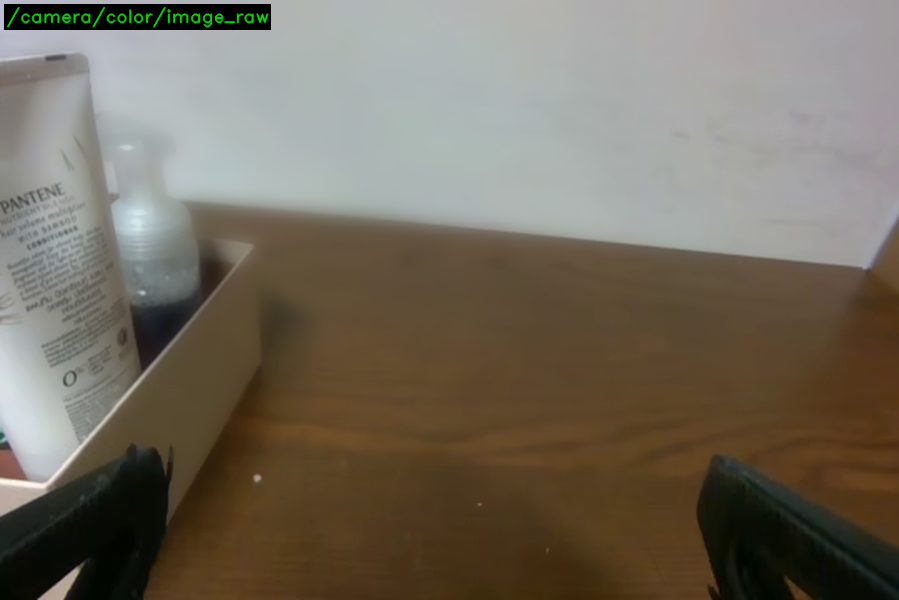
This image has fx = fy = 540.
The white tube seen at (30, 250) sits 165 mm from the gripper's fingertips.
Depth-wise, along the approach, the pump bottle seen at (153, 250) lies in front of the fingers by 177 mm.
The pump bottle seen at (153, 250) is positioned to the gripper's left.
